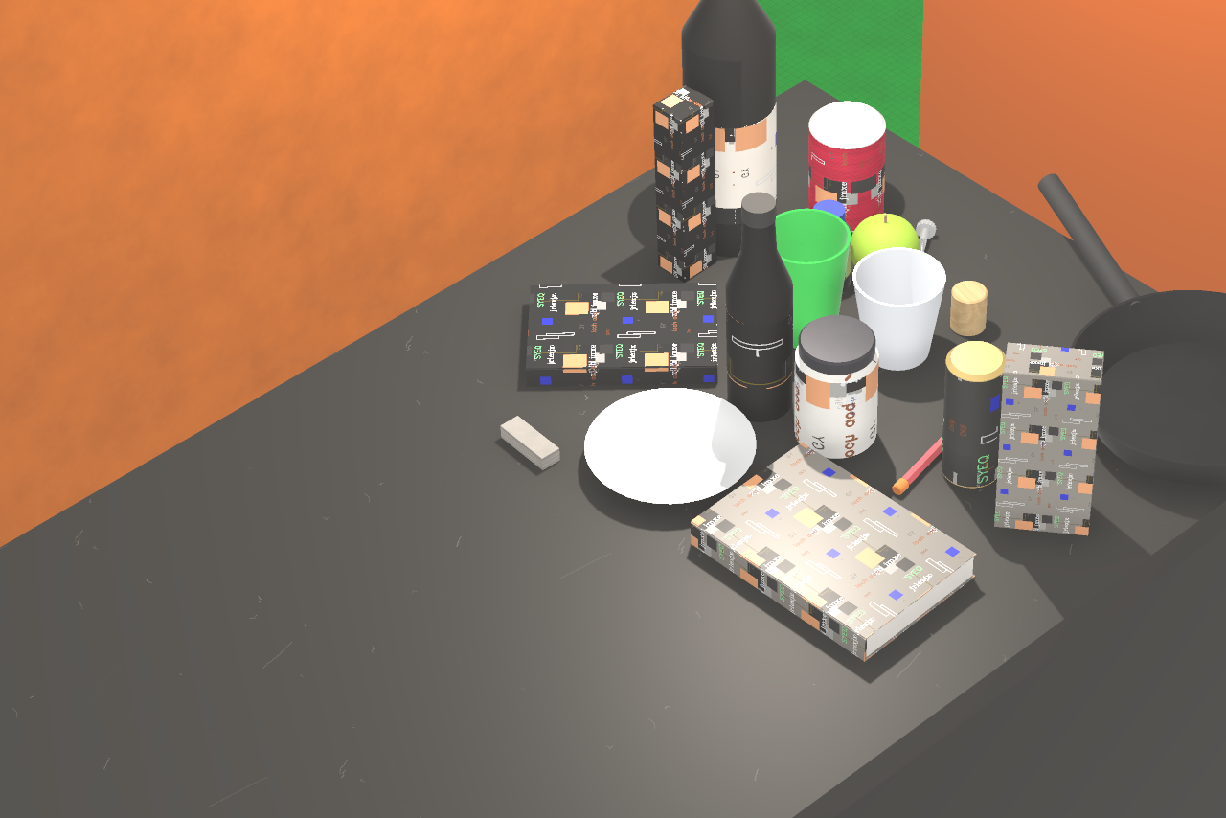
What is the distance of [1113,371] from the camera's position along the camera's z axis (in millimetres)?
3011

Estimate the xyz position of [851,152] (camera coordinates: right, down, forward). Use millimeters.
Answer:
(228, -244, 3113)

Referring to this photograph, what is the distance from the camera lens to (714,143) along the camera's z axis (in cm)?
305.9

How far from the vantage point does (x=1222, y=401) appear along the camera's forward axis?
2975mm

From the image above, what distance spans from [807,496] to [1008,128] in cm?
74.7

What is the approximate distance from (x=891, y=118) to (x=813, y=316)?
1672 mm

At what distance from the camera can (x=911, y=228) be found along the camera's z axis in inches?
122.10

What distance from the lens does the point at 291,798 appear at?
266.1cm

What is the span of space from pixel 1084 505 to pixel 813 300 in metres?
0.338

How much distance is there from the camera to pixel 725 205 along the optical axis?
311.9 centimetres

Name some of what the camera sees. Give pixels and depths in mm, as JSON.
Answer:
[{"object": "box", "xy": [1048, 438], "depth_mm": 2788}]

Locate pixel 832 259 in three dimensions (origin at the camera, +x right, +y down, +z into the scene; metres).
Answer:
(0.200, -0.136, 2.976)

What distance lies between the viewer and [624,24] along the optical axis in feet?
11.030

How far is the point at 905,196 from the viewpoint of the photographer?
3.222 metres

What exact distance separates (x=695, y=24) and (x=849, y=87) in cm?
171.4

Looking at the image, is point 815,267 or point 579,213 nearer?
point 815,267

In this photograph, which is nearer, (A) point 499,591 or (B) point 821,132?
(A) point 499,591

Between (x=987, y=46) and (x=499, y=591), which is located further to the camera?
(x=987, y=46)
